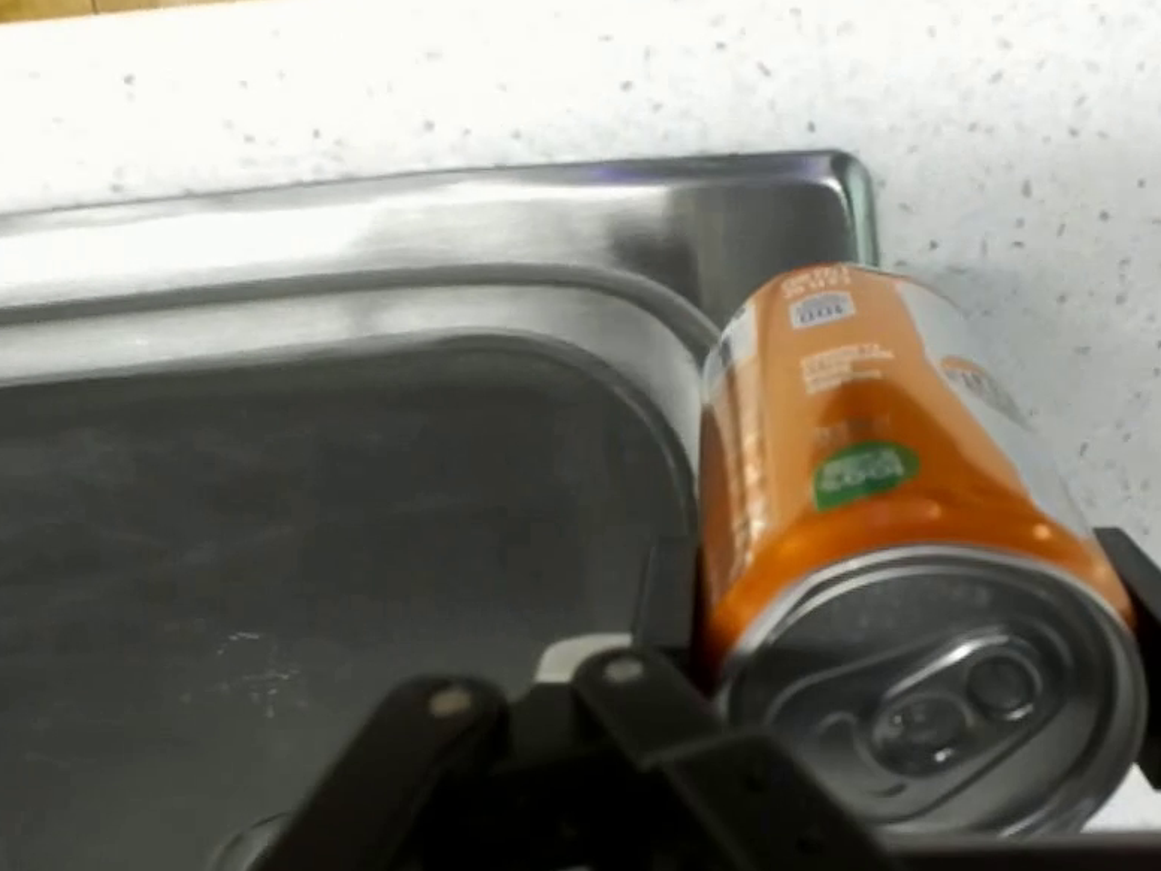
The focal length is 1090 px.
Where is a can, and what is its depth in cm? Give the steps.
Location: (916, 608)
Endpoints: (703, 547), (1102, 550)
Size in the image = √((1102 − 703)² + (550 − 547)²) = 399 px
Physical size ≈ 5.3 cm
Depth = focal length × physical size / size in the image = 1090 × 5.3 / 399 = 14.5 cm
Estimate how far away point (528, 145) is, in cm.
24.9
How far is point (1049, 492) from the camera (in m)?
0.144
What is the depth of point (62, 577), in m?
0.425
